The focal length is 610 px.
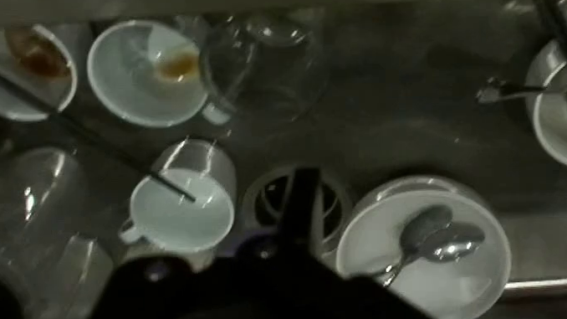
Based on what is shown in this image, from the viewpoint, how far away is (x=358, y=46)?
1.432 feet

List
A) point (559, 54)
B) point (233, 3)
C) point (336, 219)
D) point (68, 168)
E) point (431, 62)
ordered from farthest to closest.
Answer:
point (68, 168) > point (336, 219) > point (431, 62) > point (559, 54) > point (233, 3)

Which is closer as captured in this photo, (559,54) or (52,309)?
(559,54)

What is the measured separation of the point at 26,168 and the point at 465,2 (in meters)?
0.38

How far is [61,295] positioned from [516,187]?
37.3cm

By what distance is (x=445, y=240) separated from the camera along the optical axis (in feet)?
1.57

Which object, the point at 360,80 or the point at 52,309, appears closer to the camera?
the point at 360,80

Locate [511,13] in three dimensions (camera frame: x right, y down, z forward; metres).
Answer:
(0.157, -0.101, 0.403)

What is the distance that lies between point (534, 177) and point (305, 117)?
0.19 m

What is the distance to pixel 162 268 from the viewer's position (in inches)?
4.44

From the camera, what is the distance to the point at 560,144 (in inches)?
16.82

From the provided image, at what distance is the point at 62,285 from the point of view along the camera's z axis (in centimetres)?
52.3

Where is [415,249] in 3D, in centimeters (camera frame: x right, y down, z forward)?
(10.6, 7.3, 48.6)

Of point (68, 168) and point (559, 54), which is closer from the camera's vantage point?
point (559, 54)

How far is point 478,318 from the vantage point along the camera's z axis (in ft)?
1.69

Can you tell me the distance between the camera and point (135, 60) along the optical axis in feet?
1.58

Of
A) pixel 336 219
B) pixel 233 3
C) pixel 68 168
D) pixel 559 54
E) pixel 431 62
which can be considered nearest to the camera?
pixel 233 3

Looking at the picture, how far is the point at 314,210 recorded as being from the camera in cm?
13.6

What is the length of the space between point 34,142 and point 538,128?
1.351ft

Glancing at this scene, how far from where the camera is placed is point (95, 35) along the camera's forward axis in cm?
48.4

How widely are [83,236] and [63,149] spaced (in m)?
0.08

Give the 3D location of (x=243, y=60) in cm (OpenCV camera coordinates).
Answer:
(-2.8, -7.2, 45.2)

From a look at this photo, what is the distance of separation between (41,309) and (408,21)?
1.131 ft
